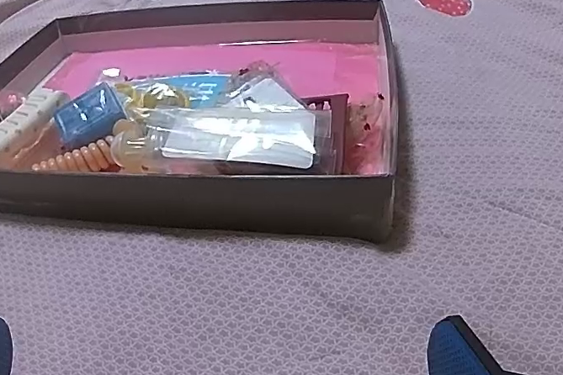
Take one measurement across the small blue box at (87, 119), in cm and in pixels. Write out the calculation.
Actual size ≈ 4.4 cm
Edges: (61, 136), (119, 100)
Apparent size = √((119 − 61)² + (136 − 100)²) = 68 px
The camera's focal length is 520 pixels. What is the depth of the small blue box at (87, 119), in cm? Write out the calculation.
Distance = focal length × actual size / apparent size = 520 × 4.4 / 68 = 33.6 cm
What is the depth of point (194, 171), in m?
0.25
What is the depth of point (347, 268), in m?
0.23
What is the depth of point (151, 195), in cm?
25.5
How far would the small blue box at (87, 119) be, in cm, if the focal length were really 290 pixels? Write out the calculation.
Distance = focal length × actual size / apparent size = 290 × 4.4 / 68 = 18.8 cm
